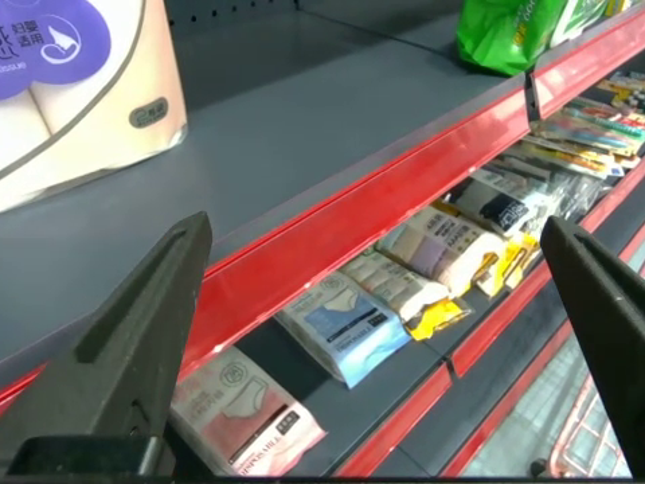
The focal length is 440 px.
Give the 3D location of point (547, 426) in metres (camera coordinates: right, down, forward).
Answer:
(0.542, 0.445, 1.028)

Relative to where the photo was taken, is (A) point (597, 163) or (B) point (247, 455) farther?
(A) point (597, 163)

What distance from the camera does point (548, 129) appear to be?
1.008 meters

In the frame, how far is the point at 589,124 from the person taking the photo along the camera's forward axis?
1040 millimetres

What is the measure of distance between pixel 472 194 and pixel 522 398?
613mm

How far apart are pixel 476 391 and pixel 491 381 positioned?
48 millimetres

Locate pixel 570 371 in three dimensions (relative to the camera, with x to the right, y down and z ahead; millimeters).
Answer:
(651, 341, 1122)

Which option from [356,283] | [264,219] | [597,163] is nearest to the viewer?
[264,219]

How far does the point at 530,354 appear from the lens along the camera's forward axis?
1.042 meters

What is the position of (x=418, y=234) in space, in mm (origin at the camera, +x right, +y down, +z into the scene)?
(163, -12, 742)

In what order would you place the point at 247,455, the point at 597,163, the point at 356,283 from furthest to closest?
the point at 597,163
the point at 356,283
the point at 247,455

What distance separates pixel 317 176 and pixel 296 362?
443 millimetres

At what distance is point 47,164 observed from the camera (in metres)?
0.251

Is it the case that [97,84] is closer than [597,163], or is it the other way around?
[97,84]

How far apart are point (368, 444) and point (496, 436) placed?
1.949 feet

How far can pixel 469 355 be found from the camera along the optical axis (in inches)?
26.02

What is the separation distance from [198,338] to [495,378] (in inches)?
37.20

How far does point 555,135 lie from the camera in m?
0.997

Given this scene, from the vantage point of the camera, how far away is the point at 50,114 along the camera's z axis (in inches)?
9.39

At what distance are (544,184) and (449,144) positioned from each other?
2.037 ft

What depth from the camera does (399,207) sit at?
0.288 m

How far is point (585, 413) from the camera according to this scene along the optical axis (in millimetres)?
930

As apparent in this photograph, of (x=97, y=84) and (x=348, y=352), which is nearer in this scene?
(x=97, y=84)
